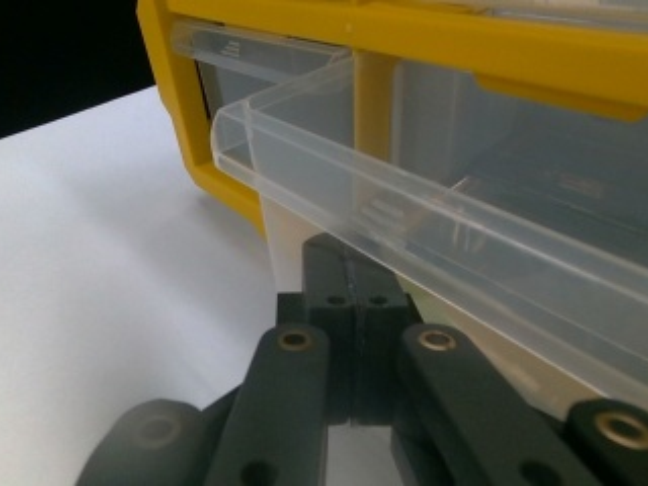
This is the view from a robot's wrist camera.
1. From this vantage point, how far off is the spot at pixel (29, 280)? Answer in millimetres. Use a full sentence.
Looking through the camera, the spot at pixel (29, 280) is about 220 mm away.
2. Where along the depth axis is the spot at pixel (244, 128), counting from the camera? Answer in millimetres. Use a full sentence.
The distance from the camera to the spot at pixel (244, 128) is 103 mm.
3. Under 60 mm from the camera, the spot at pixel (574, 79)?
No.
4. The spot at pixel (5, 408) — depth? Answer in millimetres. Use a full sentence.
The spot at pixel (5, 408) has a depth from the camera of 162 mm.
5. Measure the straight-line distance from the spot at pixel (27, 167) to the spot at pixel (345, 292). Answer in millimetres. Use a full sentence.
A straight line from the spot at pixel (27, 167) to the spot at pixel (345, 292) would be 338 mm long.
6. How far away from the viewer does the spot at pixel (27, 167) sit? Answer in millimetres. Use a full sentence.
In camera coordinates, the spot at pixel (27, 167) has a depth of 322 mm.
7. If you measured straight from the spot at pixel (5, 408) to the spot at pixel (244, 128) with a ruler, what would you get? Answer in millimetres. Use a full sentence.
Measured in 3D, the distance from the spot at pixel (5, 408) to the spot at pixel (244, 128) is 152 mm.
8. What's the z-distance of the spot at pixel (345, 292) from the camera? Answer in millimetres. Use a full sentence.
From the viewpoint of this photo, the spot at pixel (345, 292) is 86 mm away.
